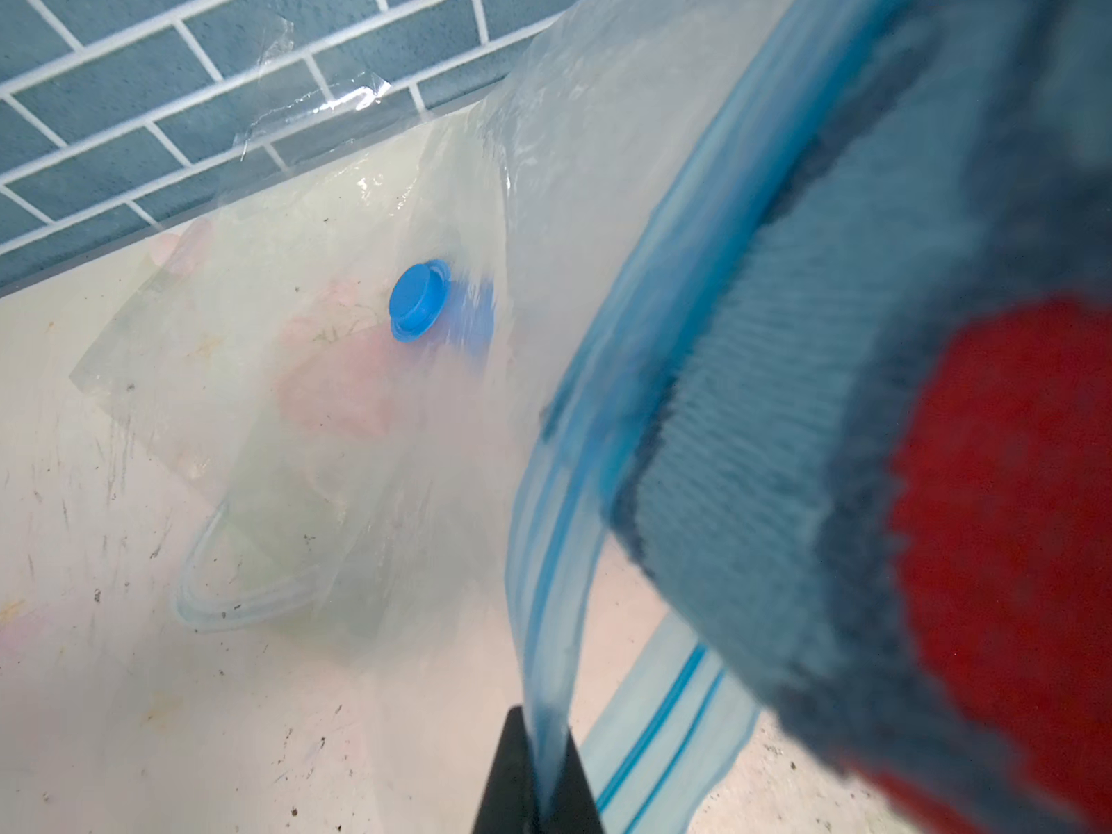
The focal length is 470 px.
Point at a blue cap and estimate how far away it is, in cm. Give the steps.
Position in the image: (418, 299)
Edges: (398, 339), (435, 260)
Size in the image = sqrt((435 - 398)**2 + (339 - 260)**2) = 87 px
Real size ~ 5.3 cm
Depth = focal length * real size / size in the image = 470 * 5.3 / 87 = 28.6 cm
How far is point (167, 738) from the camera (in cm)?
25.5
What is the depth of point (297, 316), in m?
0.321
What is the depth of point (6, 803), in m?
0.259
